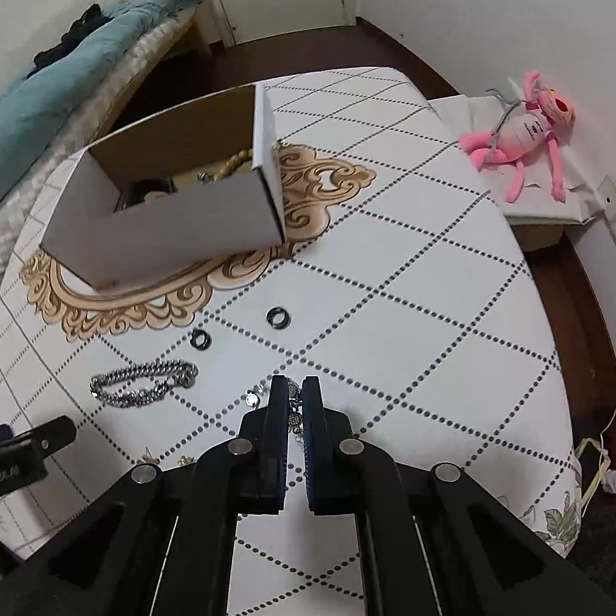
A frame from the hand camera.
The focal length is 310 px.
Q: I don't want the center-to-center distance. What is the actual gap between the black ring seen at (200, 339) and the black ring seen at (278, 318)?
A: Approx. 3.9 centimeters.
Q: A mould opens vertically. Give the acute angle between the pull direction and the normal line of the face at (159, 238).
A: Approx. 90°.
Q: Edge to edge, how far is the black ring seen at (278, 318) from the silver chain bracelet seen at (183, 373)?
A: Approx. 5.4 centimeters.
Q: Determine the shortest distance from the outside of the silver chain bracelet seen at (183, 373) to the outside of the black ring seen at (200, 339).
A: Approx. 1.0 centimeters.
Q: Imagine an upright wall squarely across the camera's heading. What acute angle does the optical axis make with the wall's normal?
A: Approx. 65°.
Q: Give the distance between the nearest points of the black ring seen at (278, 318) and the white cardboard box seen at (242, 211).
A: Approx. 4.4 centimeters.
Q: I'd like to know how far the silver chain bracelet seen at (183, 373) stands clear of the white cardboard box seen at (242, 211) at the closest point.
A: Approx. 6.9 centimeters.
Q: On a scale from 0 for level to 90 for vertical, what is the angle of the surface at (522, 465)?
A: Approx. 0°.
